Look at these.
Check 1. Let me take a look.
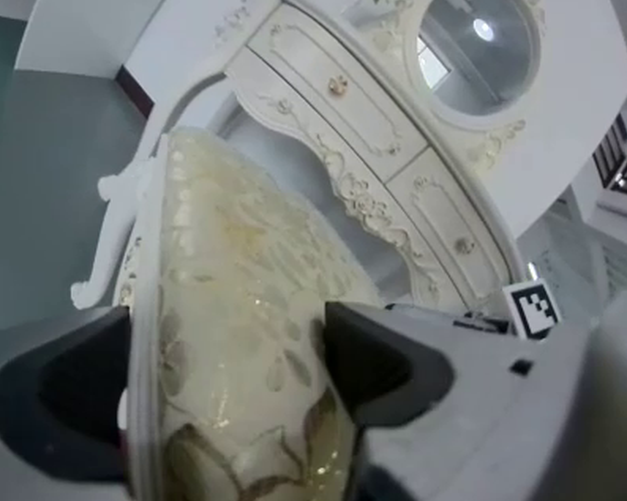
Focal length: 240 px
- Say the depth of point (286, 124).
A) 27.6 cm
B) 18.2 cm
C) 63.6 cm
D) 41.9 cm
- D) 41.9 cm
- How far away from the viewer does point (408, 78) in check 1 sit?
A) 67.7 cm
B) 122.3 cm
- A) 67.7 cm
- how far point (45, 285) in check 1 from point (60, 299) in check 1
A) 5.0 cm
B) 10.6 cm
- A) 5.0 cm
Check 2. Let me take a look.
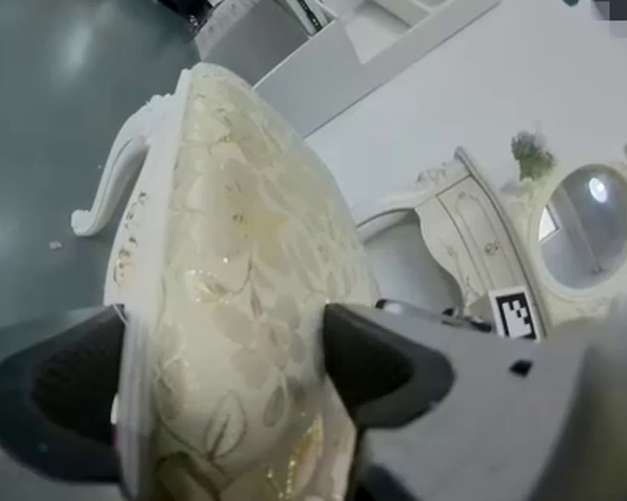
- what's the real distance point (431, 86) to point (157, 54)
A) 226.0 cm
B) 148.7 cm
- B) 148.7 cm
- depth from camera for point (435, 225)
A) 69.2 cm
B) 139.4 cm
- A) 69.2 cm
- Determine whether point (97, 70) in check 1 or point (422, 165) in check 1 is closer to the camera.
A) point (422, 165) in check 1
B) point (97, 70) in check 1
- A) point (422, 165) in check 1
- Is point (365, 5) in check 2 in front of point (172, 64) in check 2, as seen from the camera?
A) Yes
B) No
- B) No
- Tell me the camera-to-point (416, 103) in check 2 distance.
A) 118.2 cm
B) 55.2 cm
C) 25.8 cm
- A) 118.2 cm
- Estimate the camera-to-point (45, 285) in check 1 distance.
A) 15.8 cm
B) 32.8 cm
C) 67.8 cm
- B) 32.8 cm
